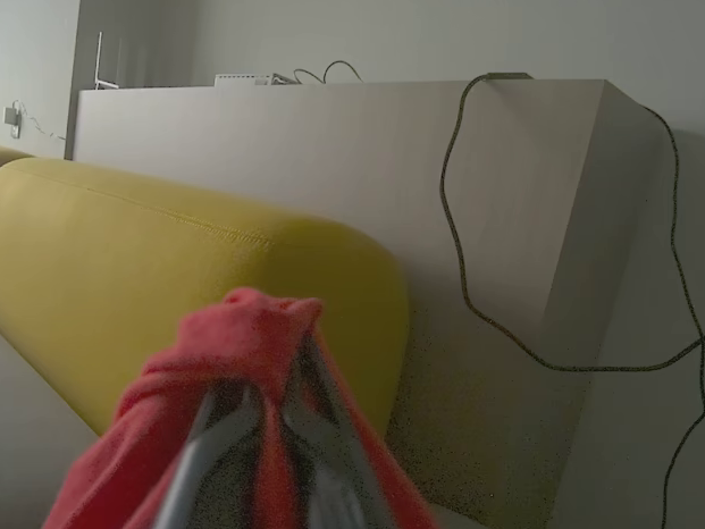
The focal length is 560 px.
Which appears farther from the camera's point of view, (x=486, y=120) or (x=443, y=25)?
(x=443, y=25)

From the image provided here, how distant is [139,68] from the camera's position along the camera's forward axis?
5.589ft

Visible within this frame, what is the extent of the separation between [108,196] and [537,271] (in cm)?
64.0

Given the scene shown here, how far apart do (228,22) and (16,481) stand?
1.330 meters

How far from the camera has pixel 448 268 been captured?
0.775m

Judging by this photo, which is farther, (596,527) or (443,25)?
(443,25)

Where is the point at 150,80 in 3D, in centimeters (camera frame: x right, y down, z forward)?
(-65.9, -60.7, 173.6)

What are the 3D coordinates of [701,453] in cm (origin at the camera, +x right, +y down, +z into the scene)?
(44.3, 24.2, 77.8)

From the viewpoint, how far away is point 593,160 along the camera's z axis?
0.694 m

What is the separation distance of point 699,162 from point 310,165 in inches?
21.81

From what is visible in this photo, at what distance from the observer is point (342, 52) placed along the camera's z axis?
4.094ft

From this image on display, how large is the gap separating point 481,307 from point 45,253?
72.8 cm

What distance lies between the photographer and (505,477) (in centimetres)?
71.8

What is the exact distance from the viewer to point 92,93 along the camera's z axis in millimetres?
1506

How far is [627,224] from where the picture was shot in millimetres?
819

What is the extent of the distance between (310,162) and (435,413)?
45.1 cm

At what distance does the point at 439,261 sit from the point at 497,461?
26.1cm

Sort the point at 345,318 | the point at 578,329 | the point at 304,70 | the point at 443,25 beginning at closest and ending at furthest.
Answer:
the point at 345,318 < the point at 578,329 < the point at 443,25 < the point at 304,70

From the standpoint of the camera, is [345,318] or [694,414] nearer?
[345,318]

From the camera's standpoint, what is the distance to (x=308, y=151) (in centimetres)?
95.5

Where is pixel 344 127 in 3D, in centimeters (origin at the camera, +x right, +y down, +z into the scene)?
(-1.5, -22.2, 90.9)

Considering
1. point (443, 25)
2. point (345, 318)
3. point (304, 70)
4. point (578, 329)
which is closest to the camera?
point (345, 318)

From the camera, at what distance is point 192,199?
2.516 feet
